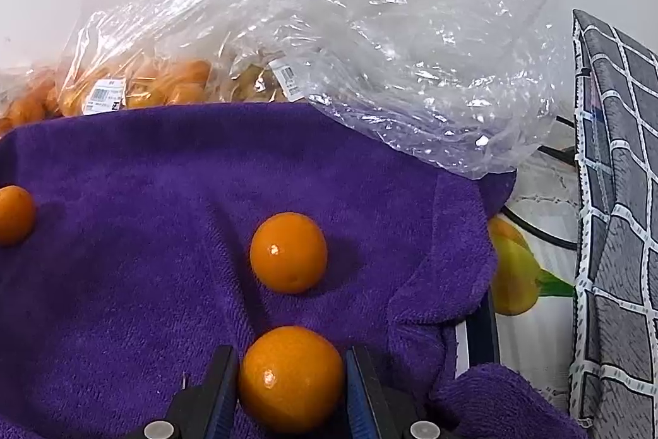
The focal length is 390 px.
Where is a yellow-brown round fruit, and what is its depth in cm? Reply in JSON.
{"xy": [7, 211], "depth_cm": 18.9}
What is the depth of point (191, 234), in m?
0.191
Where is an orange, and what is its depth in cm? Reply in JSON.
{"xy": [292, 371], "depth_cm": 10.1}
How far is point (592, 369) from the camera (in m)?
0.110
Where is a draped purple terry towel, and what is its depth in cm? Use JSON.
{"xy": [67, 336], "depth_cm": 15.5}
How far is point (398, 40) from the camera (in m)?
0.206
